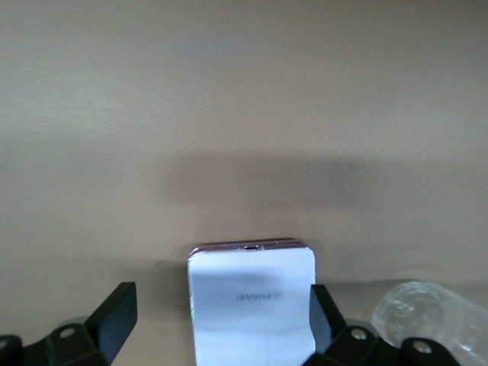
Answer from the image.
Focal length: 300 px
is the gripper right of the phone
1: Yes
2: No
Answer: 2
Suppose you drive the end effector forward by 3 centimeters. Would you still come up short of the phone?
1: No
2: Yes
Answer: 1
